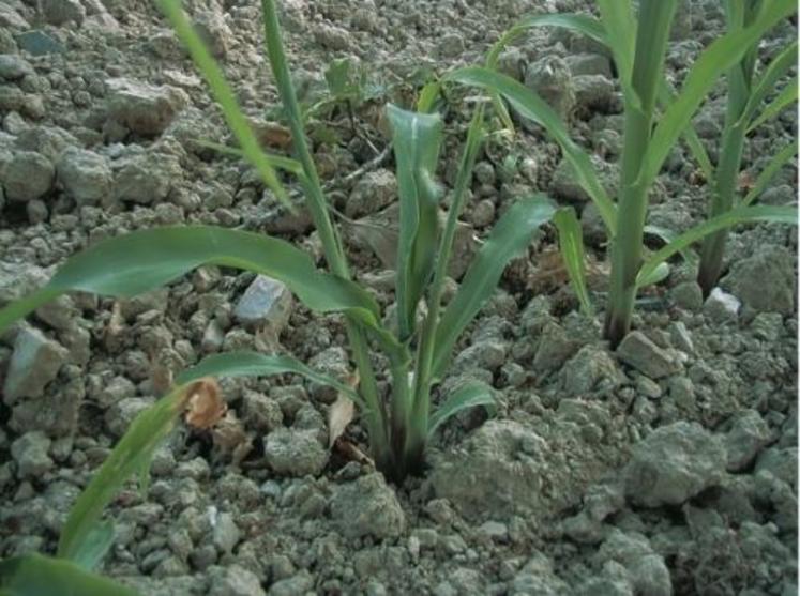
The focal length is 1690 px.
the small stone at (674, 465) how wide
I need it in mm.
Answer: I'd put it at 44 millimeters.
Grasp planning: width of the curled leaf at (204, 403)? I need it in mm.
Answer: Probably around 26 millimeters.
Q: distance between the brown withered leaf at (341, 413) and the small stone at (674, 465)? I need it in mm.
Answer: About 201 millimeters apart.
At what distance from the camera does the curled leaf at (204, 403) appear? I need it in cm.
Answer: Approximately 100.5 centimeters.
